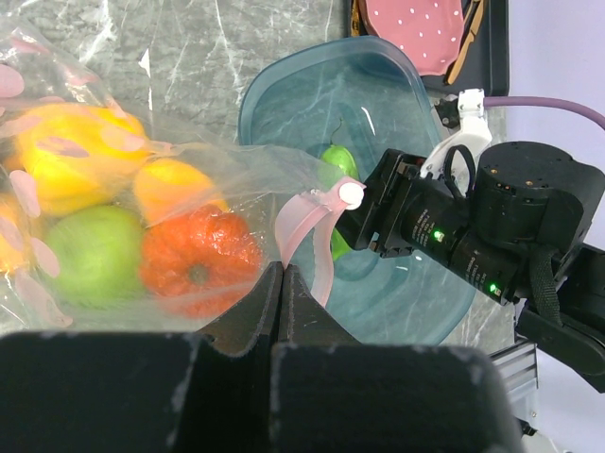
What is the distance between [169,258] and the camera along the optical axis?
25.6 centimetres

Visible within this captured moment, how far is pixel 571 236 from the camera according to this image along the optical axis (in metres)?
0.226

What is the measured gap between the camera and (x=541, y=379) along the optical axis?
2.297 feet

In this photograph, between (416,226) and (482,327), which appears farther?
(482,327)

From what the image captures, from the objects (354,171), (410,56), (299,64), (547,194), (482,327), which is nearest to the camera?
(547,194)

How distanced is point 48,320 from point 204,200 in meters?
0.146

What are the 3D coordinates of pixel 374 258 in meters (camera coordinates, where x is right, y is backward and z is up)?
(0.100, -0.502, -0.040)

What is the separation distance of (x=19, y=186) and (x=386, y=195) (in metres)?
0.284

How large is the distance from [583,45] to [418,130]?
321 millimetres

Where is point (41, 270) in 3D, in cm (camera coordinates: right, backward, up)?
(-18.3, -25.8, -2.9)

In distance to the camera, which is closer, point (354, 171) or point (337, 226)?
point (337, 226)

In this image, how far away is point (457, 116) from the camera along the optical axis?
0.308 meters

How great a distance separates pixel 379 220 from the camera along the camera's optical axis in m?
0.344

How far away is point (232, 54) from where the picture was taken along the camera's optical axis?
402 mm

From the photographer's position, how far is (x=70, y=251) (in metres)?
0.252

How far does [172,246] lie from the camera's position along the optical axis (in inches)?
10.03

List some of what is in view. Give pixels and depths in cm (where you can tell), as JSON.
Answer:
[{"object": "tomato", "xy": [194, 260], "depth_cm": 25.5}, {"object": "yellow pepper", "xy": [66, 156], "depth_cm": 26.5}, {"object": "green apple", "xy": [90, 254], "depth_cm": 25.3}, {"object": "zipper", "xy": [302, 222]}]

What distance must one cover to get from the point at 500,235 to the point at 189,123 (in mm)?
304
